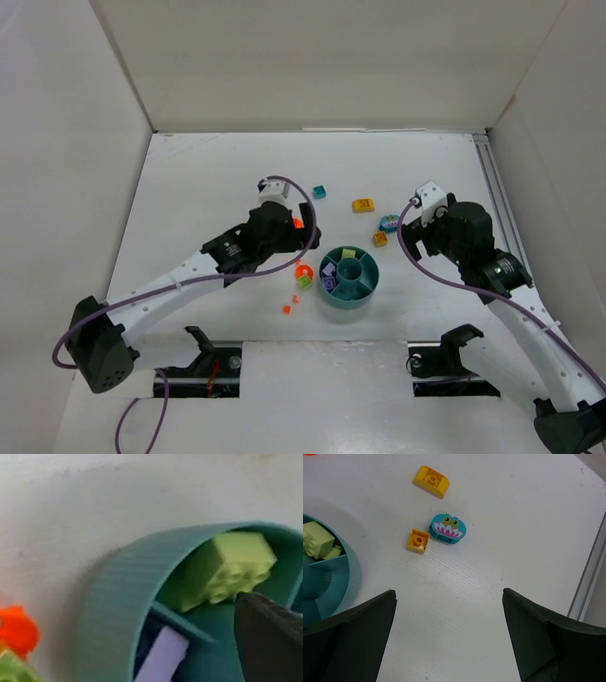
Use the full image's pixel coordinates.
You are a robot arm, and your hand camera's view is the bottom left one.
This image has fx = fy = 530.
Q: Can you tell how far the lime green brick seen at (235,564) is from the camera? Measure in centimeters.
A: about 25.6cm
Q: Okay, and how long is the lime green brick seen at (235,564)? Measure in centimeters.
A: about 5.7cm
